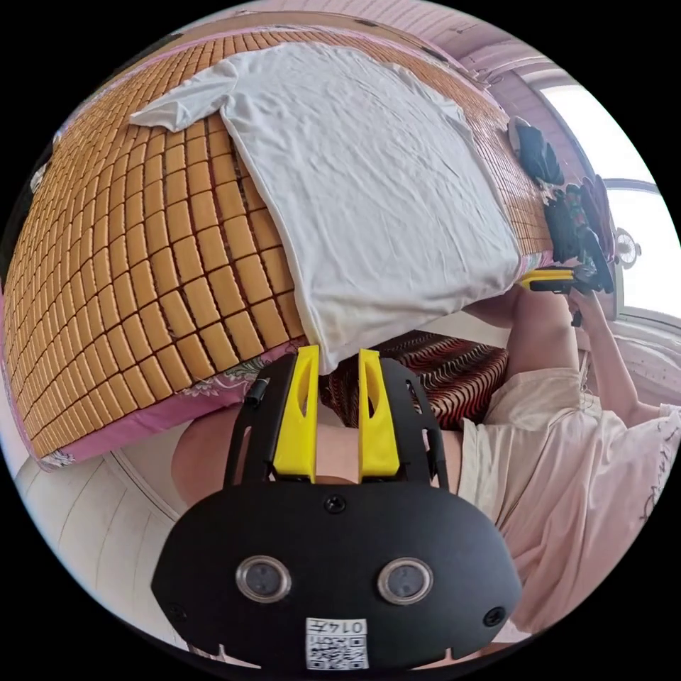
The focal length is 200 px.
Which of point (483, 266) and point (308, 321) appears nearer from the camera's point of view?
point (308, 321)

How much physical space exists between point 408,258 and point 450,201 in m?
0.143

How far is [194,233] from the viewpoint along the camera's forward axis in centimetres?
12.2

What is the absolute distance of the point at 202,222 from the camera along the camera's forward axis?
0.123 metres

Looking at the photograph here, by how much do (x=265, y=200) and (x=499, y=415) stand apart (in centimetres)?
39.9

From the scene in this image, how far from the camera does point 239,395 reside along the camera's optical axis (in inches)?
7.12

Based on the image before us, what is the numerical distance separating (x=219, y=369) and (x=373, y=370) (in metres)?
0.127

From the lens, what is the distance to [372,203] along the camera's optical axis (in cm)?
17.7

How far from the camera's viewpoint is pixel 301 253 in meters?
0.154

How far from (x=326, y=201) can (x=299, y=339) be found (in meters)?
0.133

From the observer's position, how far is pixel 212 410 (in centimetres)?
17.6

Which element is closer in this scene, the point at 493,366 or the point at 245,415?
the point at 245,415

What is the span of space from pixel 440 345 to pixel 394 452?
433 mm

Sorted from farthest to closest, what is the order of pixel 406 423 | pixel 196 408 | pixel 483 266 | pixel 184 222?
pixel 483 266 > pixel 196 408 > pixel 184 222 > pixel 406 423

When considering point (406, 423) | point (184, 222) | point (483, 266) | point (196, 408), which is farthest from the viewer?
point (483, 266)

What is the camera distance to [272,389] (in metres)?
0.086

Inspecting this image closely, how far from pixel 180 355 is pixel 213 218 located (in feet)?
0.389

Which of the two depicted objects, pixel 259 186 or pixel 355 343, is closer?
pixel 259 186

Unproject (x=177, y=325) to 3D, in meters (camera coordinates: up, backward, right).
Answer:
(0.019, -0.130, -0.134)

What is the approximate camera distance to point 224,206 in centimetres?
12.6

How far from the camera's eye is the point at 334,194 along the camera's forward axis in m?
0.161

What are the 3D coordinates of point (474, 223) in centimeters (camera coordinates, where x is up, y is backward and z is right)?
(19.6, -23.8, 20.9)

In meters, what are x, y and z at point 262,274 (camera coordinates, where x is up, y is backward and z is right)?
(0.060, -0.148, -0.064)
